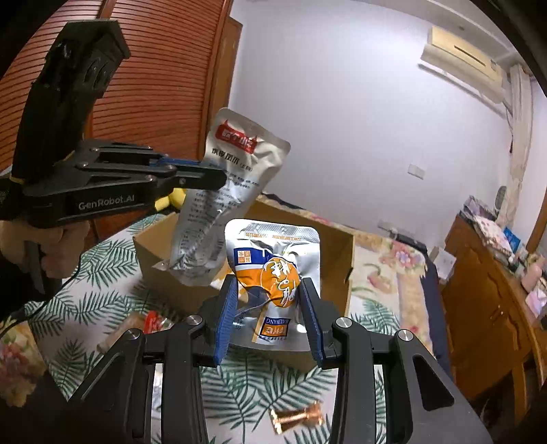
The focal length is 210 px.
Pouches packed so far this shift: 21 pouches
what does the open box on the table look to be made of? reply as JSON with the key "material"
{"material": "cardboard"}

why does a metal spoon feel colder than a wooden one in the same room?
Metal conducts heat away from your hand faster than wood does.

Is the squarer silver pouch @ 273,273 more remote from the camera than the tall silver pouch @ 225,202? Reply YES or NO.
NO

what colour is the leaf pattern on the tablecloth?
Green

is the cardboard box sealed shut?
No, the box is open at the top.

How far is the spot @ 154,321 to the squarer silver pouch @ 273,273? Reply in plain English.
Around 245 millimetres.

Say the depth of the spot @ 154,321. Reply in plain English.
The spot @ 154,321 sits about 255 millimetres away.

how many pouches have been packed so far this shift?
21 pouches

